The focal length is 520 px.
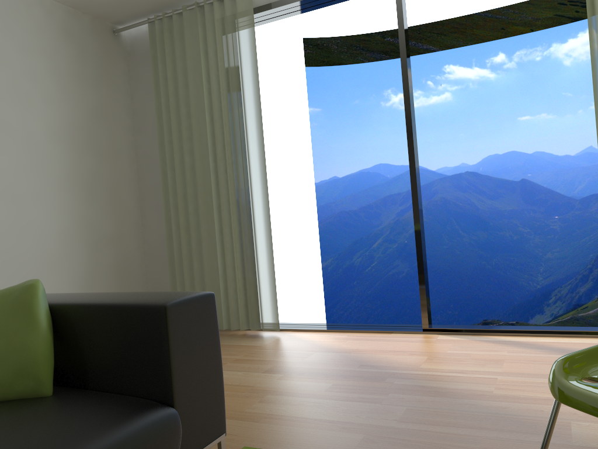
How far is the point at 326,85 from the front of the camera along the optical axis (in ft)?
31.8

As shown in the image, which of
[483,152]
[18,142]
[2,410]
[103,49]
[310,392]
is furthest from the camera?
[483,152]

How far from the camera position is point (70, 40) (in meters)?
4.02

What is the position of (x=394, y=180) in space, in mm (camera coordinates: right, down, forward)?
(1774, -819, 9624)

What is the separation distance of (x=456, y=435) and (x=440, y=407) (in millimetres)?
282

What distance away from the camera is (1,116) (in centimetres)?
347

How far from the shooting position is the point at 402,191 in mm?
9598

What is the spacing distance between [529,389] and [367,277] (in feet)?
24.4

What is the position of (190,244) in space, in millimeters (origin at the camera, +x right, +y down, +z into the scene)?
(-882, 159, 4215)

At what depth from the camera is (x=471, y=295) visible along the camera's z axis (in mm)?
9283

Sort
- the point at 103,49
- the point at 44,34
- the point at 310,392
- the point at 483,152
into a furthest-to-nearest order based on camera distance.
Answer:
the point at 483,152, the point at 103,49, the point at 44,34, the point at 310,392

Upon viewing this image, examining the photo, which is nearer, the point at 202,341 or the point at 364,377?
the point at 202,341

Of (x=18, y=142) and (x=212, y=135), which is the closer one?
(x=18, y=142)

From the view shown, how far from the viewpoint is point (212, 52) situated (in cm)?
401

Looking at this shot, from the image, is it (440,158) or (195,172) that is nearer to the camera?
(195,172)

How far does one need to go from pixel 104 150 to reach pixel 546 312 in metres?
7.67

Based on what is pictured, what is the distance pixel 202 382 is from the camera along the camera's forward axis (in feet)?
5.25

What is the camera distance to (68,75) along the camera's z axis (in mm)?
3983

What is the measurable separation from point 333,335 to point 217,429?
2090mm

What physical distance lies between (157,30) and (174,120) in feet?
2.47

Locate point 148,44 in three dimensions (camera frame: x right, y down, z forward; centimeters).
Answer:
(-129, -154, 445)

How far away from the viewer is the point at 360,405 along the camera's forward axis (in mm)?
2261

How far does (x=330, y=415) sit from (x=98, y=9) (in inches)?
142
